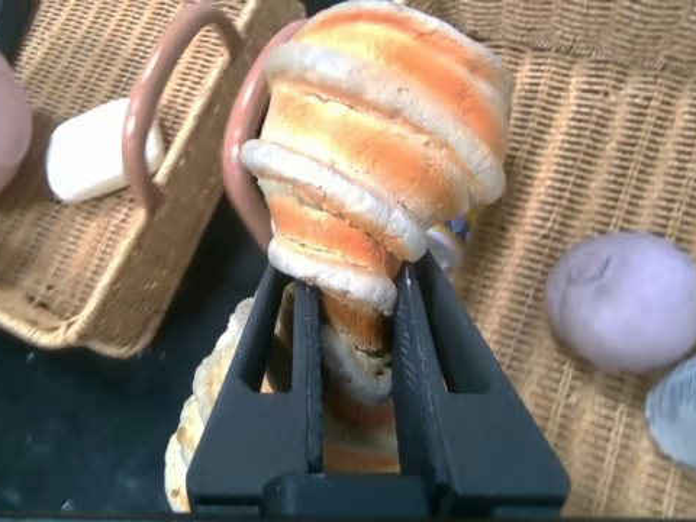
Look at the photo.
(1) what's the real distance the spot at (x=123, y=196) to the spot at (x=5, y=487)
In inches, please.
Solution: 8.4
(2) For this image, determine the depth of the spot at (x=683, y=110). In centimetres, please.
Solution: 28.6
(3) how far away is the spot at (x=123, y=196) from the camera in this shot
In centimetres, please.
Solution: 34.2
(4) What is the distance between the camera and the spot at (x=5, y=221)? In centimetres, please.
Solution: 35.2
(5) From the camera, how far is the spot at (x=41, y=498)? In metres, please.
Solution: 0.285
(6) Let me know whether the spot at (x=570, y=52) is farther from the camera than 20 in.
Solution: no
